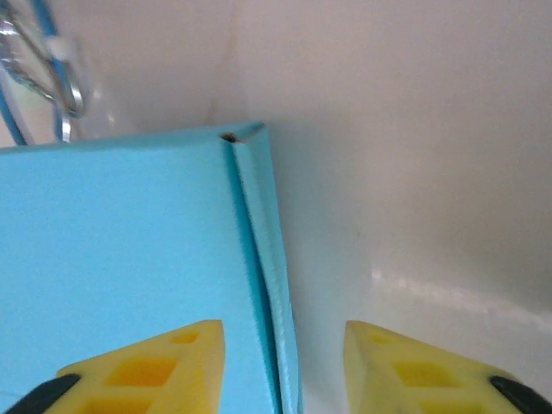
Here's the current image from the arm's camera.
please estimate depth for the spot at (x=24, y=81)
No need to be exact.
Around 32 cm.
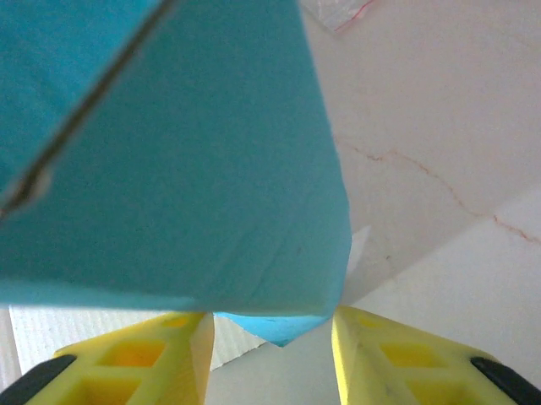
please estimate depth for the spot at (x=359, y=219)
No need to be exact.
Around 14 cm.
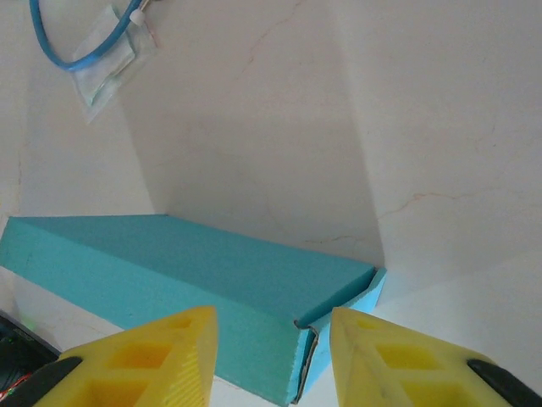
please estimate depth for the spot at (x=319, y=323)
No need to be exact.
Around 13 cm.
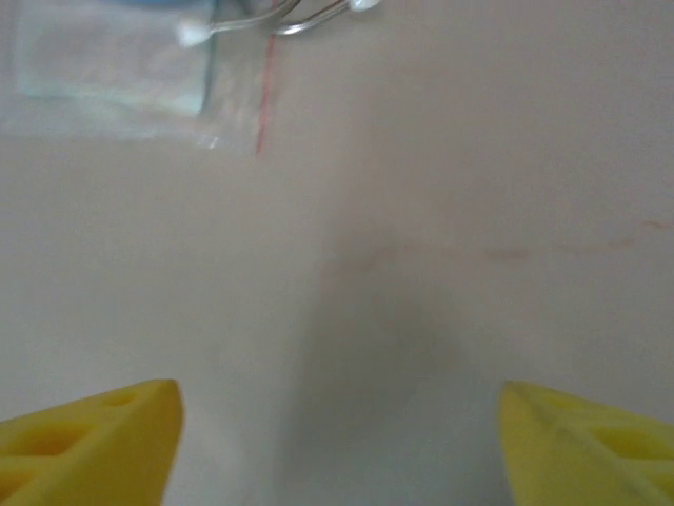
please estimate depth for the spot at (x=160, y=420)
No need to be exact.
Around 8 cm.
